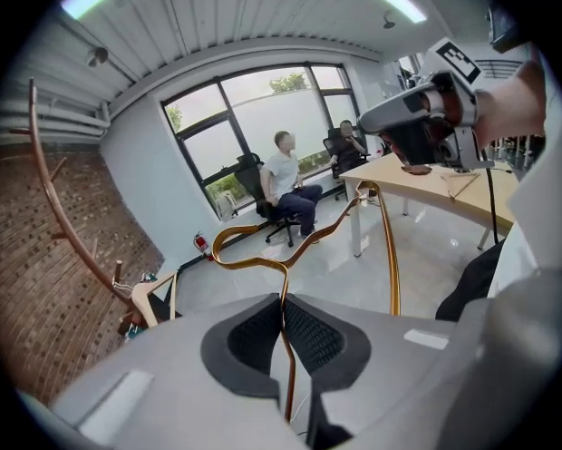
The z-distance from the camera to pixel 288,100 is 1.92 m.
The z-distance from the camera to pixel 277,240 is 1.80 m.
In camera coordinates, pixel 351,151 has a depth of 1.84 m.
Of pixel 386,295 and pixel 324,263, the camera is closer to pixel 386,295.
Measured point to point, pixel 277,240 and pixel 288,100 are 2.42 m apart.
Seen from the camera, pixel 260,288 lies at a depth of 1.22 m.
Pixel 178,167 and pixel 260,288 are 1.91 m apart.
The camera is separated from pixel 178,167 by 1.56 m.
